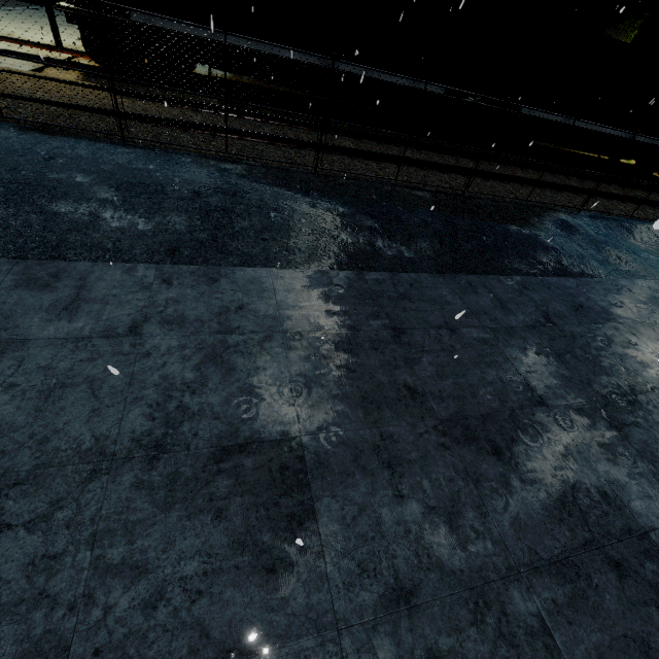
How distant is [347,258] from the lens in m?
5.96

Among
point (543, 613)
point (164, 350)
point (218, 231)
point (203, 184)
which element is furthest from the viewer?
point (203, 184)

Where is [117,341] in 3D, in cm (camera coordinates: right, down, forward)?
(-201, 11, 313)

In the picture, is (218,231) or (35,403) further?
(218,231)

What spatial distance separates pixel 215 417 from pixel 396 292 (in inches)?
117

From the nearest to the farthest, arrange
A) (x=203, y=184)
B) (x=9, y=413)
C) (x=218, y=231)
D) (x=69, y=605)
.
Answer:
(x=69, y=605), (x=9, y=413), (x=218, y=231), (x=203, y=184)

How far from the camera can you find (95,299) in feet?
11.3

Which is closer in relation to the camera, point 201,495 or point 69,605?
point 69,605

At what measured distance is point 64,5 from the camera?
29.2 feet

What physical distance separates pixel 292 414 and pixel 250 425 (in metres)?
0.38

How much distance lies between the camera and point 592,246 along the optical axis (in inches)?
346

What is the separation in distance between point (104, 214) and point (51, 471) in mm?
4395

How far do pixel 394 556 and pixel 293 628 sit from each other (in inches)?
30.5

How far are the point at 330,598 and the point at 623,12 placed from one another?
3148 cm

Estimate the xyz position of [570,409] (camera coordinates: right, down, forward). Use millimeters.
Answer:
(2694, 890, 3676)

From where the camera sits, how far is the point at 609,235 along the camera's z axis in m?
9.91

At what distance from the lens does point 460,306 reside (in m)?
4.75

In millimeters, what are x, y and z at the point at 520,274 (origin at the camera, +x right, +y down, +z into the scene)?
(3999, -1153, 6898)

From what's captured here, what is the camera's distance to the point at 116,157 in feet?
21.2

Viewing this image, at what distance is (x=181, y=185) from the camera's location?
6168 millimetres

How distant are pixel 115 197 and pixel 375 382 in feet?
17.6

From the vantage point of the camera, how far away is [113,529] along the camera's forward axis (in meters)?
2.08

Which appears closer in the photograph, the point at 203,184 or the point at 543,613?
the point at 543,613
